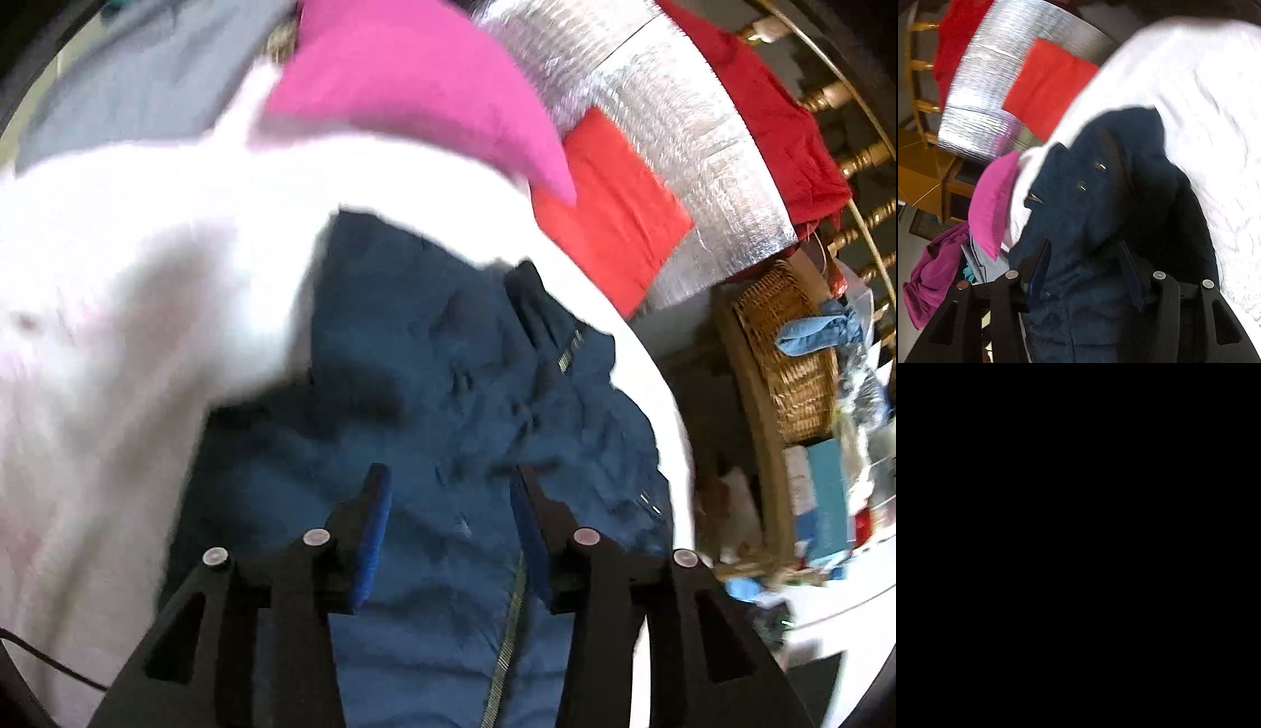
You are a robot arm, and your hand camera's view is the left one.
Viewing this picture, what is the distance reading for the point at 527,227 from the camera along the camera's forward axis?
1.515 feet

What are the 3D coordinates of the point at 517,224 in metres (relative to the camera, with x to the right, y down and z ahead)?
(0.095, -0.216, 0.425)

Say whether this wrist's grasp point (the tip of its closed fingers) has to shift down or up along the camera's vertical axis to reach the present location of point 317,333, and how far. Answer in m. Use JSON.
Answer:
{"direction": "up", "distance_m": 0.065}

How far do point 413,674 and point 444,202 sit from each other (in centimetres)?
42.4

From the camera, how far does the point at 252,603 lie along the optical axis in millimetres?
61

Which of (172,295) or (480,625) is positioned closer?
(172,295)

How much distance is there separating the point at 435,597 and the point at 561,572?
5.83 inches

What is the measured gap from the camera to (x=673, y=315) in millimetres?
910

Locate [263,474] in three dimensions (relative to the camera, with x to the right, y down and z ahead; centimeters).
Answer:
(-9.2, 4.6, 15.1)

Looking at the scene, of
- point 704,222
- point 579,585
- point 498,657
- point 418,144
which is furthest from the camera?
point 704,222

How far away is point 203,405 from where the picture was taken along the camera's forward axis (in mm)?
157

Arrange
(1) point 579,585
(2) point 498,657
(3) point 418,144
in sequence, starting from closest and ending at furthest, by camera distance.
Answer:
(1) point 579,585 < (2) point 498,657 < (3) point 418,144

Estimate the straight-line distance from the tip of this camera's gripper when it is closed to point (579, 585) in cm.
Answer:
7.5

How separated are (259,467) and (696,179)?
1001 millimetres

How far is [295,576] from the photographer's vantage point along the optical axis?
61 millimetres

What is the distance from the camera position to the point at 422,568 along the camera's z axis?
0.18 meters

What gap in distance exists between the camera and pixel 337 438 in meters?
0.18

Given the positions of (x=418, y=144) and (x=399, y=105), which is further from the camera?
(x=418, y=144)

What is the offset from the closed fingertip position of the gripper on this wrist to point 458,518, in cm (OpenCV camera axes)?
(0.8, 5.5, 8.7)

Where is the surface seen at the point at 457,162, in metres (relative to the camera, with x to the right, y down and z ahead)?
(0.012, -0.259, 0.344)

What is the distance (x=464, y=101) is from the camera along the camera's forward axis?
0.776 feet

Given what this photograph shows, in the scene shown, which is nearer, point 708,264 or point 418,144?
point 418,144

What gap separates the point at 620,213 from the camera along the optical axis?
616 millimetres

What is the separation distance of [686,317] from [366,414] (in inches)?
43.27

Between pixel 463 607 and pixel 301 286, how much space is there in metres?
0.25

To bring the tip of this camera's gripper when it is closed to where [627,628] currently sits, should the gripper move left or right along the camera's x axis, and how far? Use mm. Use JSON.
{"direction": "right", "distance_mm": 34}

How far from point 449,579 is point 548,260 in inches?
18.50
